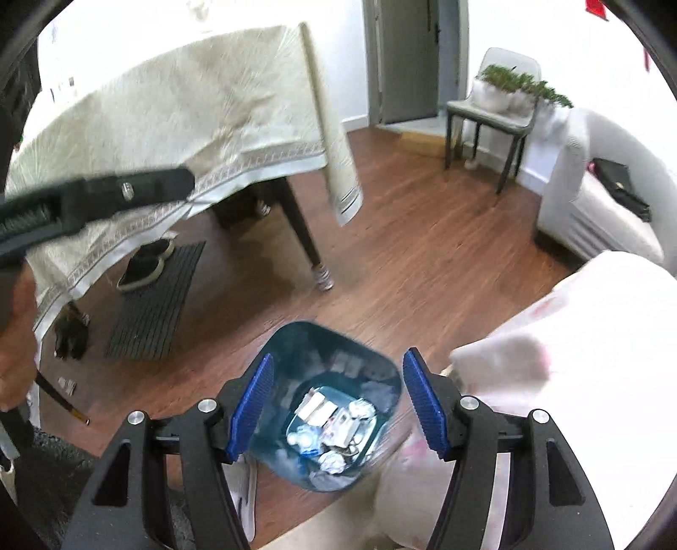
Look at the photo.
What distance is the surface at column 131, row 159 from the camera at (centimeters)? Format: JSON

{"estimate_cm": 24.6}

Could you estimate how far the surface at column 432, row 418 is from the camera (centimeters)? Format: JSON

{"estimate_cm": 7.6}

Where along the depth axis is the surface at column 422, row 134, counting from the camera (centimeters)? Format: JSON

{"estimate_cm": 141.0}

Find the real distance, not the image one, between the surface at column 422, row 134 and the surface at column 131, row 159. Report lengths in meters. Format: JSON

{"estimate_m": 1.641}

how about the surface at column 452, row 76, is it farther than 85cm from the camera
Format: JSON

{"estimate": true}

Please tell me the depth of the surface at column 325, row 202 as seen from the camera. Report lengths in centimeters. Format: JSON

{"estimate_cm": 112.8}

